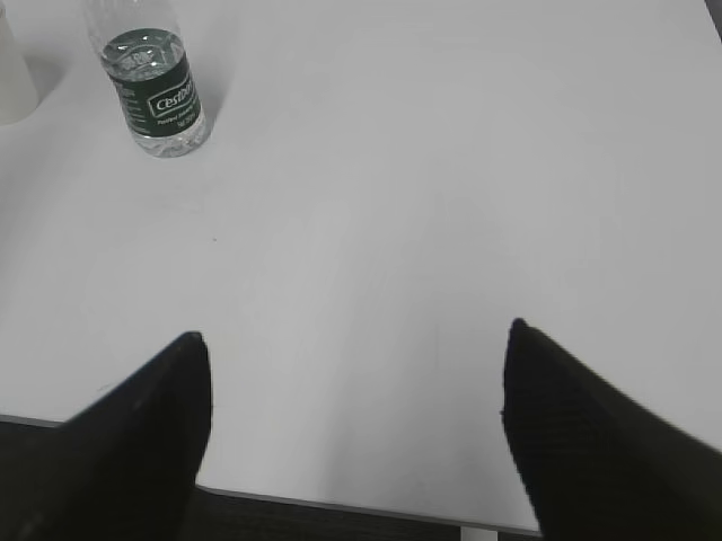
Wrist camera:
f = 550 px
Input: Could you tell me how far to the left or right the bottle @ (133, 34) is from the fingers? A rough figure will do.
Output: left: 14 centimeters
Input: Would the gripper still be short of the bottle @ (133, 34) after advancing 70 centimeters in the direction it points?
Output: no
